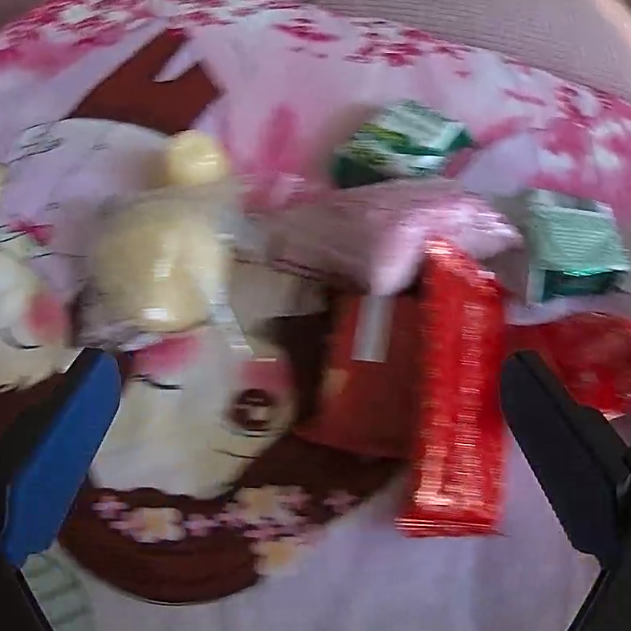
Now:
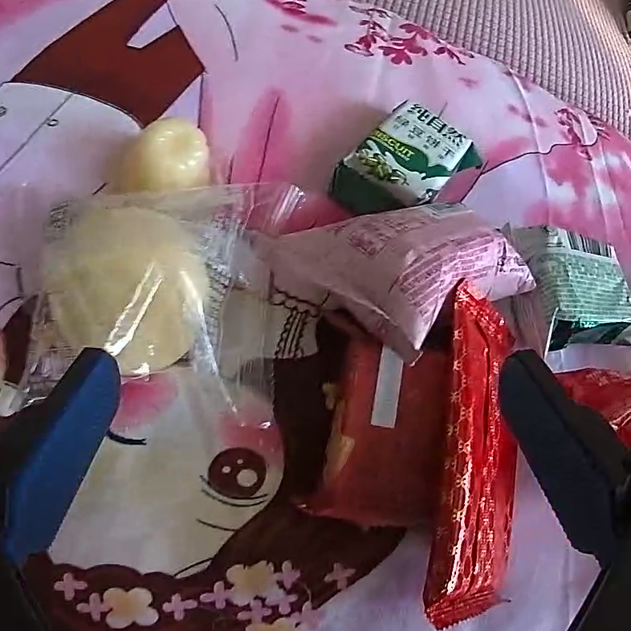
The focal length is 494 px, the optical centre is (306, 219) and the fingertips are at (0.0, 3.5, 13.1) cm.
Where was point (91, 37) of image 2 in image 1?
[127, 76]
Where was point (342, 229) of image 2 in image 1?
[327, 202]
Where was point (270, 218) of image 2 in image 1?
[269, 200]
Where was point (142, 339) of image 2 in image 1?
[172, 306]
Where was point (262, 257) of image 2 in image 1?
[267, 233]
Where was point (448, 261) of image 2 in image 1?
[412, 218]
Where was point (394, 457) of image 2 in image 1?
[387, 392]
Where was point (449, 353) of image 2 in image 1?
[421, 297]
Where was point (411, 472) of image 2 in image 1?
[402, 407]
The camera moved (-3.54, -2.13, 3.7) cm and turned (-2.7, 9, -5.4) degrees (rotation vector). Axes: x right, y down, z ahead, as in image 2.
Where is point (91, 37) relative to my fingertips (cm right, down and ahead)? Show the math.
Match in image 1: (127, 76)
Lens distortion: too large to triangulate
Depth ≈ 23.4 cm
Right of the camera ≈ -11.5 cm
Down from the camera ≈ -9.7 cm
From the fingertips = (right, down, depth) − fingertips = (-11.5, -9.7, 23.4) − (0.0, 3.5, 13.1) = (-11.5, -13.2, 10.3) cm
Between the fingers? no
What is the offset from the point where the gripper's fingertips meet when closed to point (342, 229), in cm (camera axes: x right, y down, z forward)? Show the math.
Match in image 1: (327, 202)
Lens distortion: small
With the camera's turn undone = (327, 202) rotated by (2.7, -9, 5.4) degrees = (252, 177)
Parallax in x = 252 − 342 = -90 px
Pixels from centre = 252 − 306 = -54 px
Depth = (focal length × move right − pixels from centre × move ahead) / parallax = (494 × (-3.54) − (-54) × 3.7) / (-90) = (-1748.76 − (-199.8)) / (-90) = -1548.96 / (-90) = 17.2 cm
Right of the camera = (x − centre x) × depth / focal length = (342 − 306) × 17.2 / 494 = 1.3 cm
Down from the camera = (y − centre y) × depth / focal length = (229 − 219) × 17.2 / 494 = 0.3 cm
From the fingertips = (right, down, depth) − fingertips = (1.3, 0.3, 17.2) − (0.0, 3.5, 13.1) = (1.3, -3.2, 4.1) cm
Between the fingers? no
